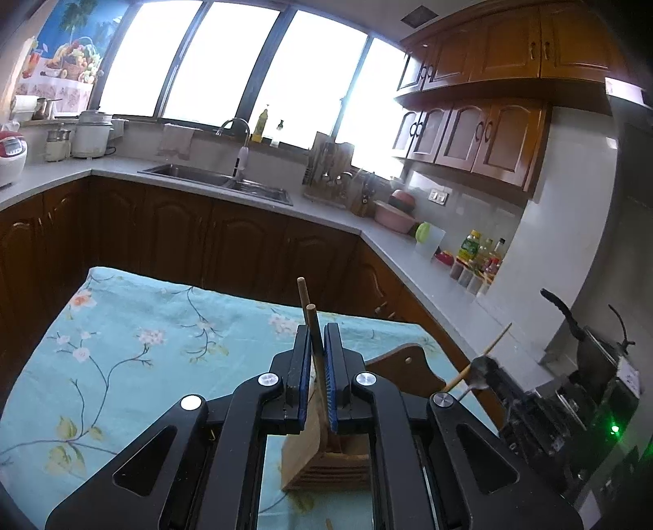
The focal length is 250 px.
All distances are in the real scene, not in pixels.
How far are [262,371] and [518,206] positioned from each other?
1220 millimetres

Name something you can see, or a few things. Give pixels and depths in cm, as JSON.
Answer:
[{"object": "wooden utensil holder", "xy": [322, 452], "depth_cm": 14.1}, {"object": "floral tablecloth", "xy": [123, 347], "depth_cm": 26.7}]

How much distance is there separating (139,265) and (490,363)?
4.601ft

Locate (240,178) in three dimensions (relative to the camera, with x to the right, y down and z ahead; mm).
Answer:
(-444, -535, 1398)

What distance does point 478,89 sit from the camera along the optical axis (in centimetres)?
74.2

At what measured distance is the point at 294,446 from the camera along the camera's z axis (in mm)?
196

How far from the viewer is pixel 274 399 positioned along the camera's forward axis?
73 mm

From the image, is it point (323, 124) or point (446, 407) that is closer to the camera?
point (446, 407)

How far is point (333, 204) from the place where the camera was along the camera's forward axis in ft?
5.06

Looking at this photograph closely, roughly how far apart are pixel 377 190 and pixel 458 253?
2.179 ft

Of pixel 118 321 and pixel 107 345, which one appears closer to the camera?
pixel 107 345

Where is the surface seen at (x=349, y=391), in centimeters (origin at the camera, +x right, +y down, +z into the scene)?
(1.2, 4.1, 7.5)

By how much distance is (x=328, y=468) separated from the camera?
156 millimetres

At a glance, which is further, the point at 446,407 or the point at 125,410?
the point at 125,410

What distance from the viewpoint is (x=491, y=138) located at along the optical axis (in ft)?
2.49

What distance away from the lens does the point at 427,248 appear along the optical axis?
3.865ft

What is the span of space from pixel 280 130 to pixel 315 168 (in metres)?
0.41

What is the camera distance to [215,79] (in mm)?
1315
